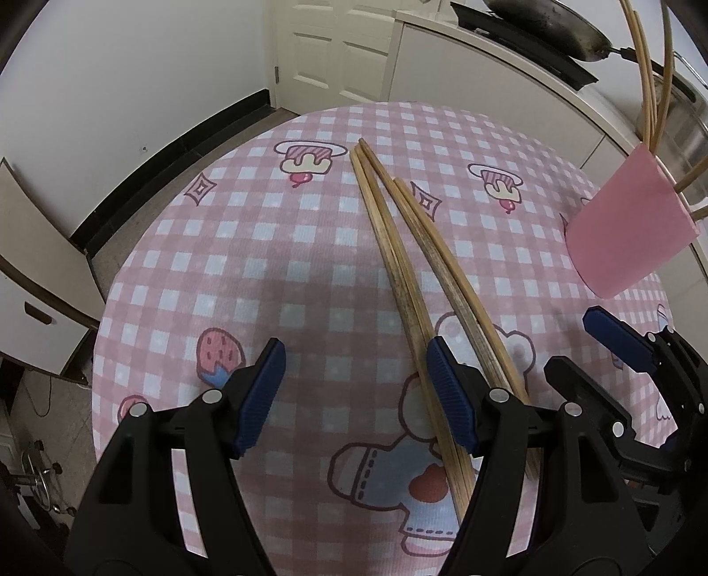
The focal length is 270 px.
(1) Which sits in front relative to the camera, the spot at pixel (522, 419) or the pink checked tablecloth at (266, 248)?
Solution: The spot at pixel (522, 419).
(2) Check: the loose chopsticks at (398, 266) nearer than 0.2 meters to camera? Reply YES or NO.
Solution: YES.
(3) How far are the pink checked tablecloth at (266, 248) and the loose chopsticks at (398, 266) from each other (m)?
Solution: 0.074 meters.
(4) Depth reading at the spot at pixel (235, 66) (m)?
Solution: 1.010 meters.
